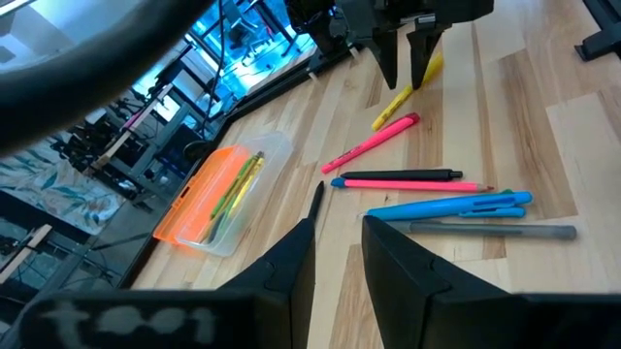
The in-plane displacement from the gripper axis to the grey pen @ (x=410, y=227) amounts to 2.9 inches right and 2.9 inches down.
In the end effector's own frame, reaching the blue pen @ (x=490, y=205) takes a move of 4.8 inches right, 1.7 inches down and 4.5 inches forward.
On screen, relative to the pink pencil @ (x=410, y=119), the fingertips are lower.
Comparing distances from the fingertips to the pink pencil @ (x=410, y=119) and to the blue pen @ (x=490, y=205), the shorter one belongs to the blue pen.
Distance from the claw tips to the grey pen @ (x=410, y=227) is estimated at 6.8 inches.
